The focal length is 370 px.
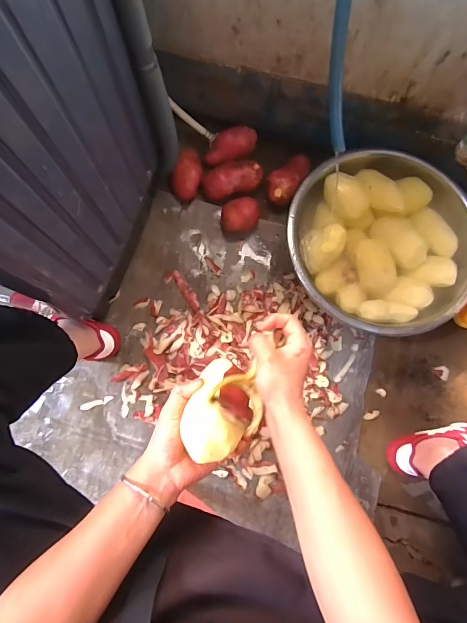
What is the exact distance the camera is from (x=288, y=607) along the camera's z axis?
0.38 metres

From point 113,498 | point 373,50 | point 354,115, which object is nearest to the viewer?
point 113,498

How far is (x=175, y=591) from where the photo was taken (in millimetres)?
369

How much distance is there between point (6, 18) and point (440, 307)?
2.494ft

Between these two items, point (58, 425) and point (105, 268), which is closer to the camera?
point (105, 268)

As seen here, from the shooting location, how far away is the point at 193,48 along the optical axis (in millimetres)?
696

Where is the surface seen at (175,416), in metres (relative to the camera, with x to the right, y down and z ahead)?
(-0.062, 0.111, 0.395)

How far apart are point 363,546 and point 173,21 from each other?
2.658 feet

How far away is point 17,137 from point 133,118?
263 millimetres

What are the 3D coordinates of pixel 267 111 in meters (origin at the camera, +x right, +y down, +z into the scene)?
(0.072, -0.425, 0.790)

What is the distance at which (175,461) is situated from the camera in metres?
0.40

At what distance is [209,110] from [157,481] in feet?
2.49

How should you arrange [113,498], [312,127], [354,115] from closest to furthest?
[113,498] → [354,115] → [312,127]

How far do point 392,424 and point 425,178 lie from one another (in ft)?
1.73

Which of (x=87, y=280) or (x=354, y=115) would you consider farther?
(x=354, y=115)

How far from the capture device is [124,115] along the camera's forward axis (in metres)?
0.56

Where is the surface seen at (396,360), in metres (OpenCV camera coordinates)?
(0.358, 0.108, 0.817)

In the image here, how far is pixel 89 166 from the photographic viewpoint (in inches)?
20.26

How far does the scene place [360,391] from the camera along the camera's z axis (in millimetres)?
789

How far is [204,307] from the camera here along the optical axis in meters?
0.81

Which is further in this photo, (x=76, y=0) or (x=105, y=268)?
(x=105, y=268)

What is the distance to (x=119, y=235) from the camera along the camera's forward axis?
66.5cm

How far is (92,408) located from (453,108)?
2.930ft
